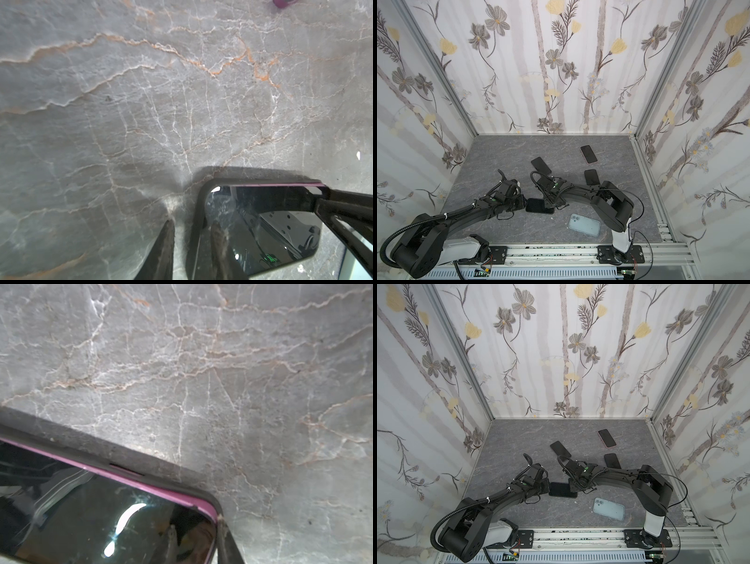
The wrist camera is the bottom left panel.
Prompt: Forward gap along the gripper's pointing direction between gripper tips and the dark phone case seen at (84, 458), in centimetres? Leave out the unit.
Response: 2.1

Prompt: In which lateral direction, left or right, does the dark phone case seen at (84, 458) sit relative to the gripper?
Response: left

